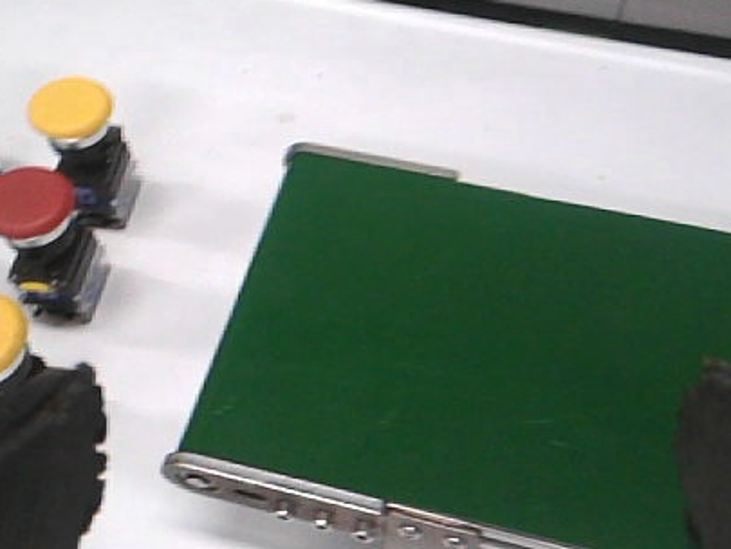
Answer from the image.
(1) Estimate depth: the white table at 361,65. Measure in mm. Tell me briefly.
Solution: Looks like 531 millimetres.
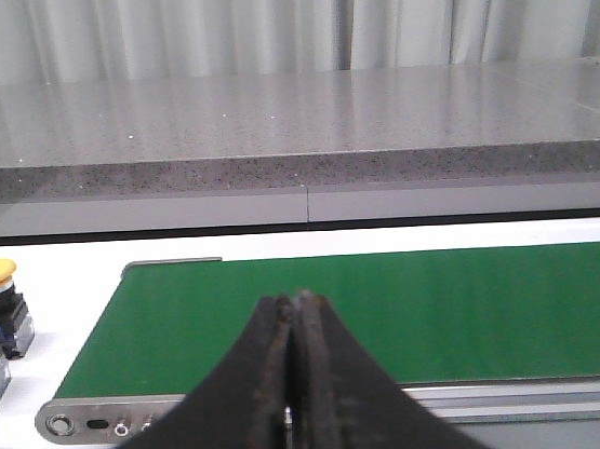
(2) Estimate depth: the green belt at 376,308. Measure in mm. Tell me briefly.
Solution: Looks like 355 millimetres.
